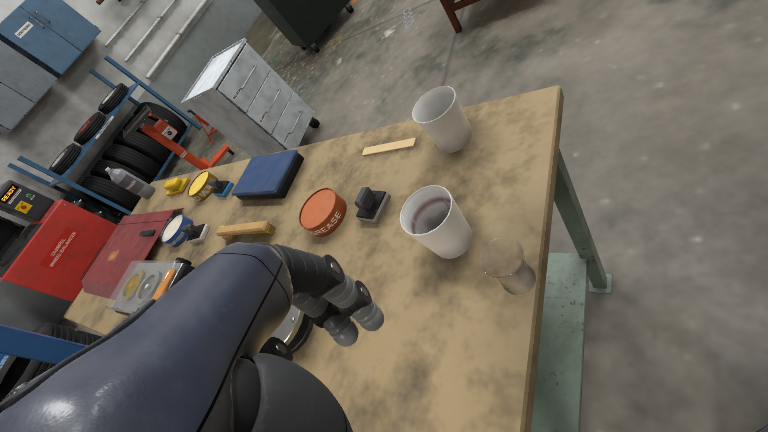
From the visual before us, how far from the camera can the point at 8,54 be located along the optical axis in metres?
3.569

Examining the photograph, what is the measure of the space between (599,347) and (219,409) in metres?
1.359

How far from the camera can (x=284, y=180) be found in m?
1.011

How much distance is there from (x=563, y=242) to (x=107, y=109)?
469.2 centimetres

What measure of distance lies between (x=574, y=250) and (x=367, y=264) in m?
0.976

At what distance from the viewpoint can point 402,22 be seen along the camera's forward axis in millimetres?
3090

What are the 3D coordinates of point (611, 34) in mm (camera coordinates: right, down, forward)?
(1089, -869, 1791)

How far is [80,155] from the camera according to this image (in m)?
3.733

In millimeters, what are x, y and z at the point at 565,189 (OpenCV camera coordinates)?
(407, -59, 839)

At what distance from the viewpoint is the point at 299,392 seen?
92mm

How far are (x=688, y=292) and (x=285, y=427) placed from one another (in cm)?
140.3

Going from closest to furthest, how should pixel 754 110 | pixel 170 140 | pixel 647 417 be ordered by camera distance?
pixel 647 417 → pixel 754 110 → pixel 170 140

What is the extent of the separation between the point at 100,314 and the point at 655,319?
182.0 centimetres

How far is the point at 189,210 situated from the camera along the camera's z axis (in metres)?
1.341

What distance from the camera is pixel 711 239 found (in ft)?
3.788

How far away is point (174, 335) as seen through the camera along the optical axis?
0.082 meters

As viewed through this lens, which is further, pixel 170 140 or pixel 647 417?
pixel 170 140

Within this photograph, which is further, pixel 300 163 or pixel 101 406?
pixel 300 163

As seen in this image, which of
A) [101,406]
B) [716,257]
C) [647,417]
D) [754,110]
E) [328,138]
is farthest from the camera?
[328,138]

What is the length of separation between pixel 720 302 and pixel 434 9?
8.732 feet

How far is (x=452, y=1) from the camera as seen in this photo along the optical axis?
2450 mm

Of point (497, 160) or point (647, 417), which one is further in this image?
point (647, 417)

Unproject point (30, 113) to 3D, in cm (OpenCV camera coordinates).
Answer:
(-365.2, -105.9, 386.6)
